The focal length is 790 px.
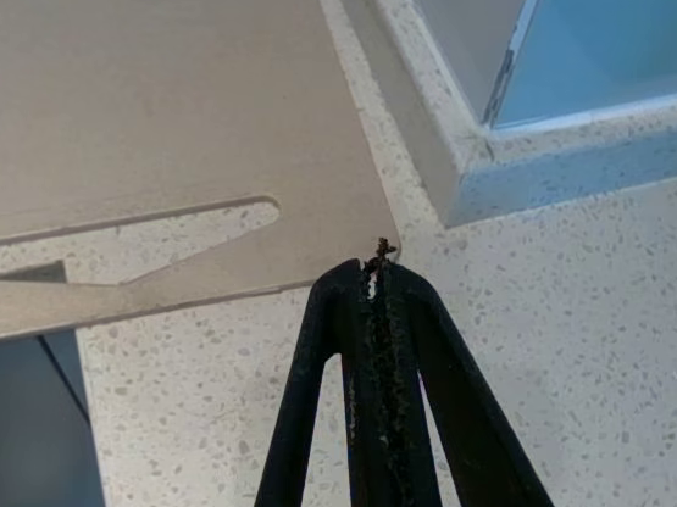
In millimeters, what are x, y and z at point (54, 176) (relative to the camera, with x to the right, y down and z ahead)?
(-134, -36, 367)

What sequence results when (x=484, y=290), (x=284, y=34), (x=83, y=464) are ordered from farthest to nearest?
(x=83, y=464), (x=284, y=34), (x=484, y=290)

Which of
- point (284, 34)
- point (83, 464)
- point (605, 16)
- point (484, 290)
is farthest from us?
point (83, 464)

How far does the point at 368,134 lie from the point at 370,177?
0.027m

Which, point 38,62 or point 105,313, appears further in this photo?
point 38,62

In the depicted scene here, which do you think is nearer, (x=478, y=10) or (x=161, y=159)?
(x=478, y=10)

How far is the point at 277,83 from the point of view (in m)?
0.405

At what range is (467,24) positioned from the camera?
0.324m

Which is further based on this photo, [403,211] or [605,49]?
[403,211]

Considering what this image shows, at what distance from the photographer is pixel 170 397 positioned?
1.039 feet

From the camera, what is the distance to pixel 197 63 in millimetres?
407

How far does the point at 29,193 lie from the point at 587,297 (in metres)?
0.259

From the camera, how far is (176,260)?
1.147 ft

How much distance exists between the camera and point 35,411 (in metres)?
0.493

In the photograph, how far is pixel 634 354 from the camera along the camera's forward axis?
0.342 meters

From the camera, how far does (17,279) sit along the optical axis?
34.1 cm

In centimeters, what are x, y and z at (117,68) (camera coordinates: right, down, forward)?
(-11.3, -9.4, 40.3)

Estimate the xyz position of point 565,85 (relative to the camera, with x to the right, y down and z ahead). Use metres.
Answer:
(0.091, -0.067, 0.329)

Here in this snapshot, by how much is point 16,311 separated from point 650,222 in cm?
29.2

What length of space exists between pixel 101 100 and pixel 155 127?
33 millimetres

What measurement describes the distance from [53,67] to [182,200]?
4.23 inches

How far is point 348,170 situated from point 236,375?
11.6cm

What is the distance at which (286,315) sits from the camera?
34.0 cm
